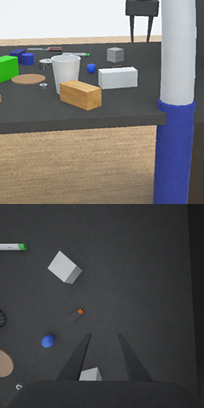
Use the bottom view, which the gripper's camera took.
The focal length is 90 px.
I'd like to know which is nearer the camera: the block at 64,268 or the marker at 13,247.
the block
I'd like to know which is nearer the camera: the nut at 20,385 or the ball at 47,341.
the ball
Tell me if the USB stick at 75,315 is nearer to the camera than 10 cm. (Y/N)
N
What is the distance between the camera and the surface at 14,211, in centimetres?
19.1 cm
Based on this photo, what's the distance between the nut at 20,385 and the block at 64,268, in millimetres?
382 mm
